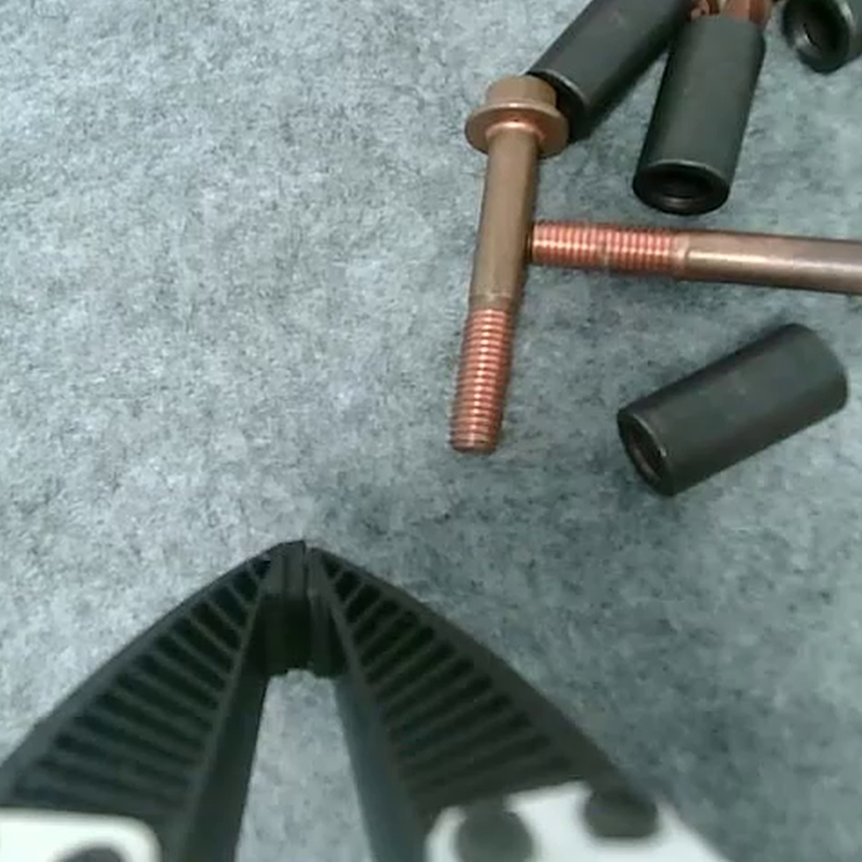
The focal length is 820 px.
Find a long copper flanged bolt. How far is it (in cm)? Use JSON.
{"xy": [521, 126], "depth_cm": 16.2}
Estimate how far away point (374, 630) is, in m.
0.110
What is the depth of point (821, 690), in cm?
14.0
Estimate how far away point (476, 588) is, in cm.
15.3
